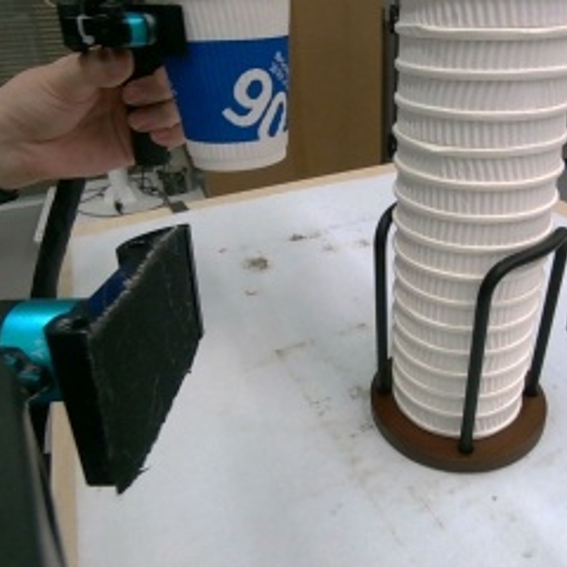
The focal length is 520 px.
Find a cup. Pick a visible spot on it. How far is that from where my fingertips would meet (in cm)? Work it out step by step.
Where the fingertips would meet: pixel (385, 313), depth ≈ 11.2 cm
Cup: pixel (227, 76), depth ≈ 26.3 cm
Ahead = object depth − fingertip depth = 26.3 − 11.2 = 15.1 cm
Right of the fingertips ≈ -6.9 cm
Down from the fingertips ≈ -11.2 cm
Total distance = √(ahead² + right² + down²) = √(15.1² + (-6.9)² + (-11.2)²) = 20.0 cm
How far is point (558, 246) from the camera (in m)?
0.239
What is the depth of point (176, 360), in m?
0.097
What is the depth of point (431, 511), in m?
0.261
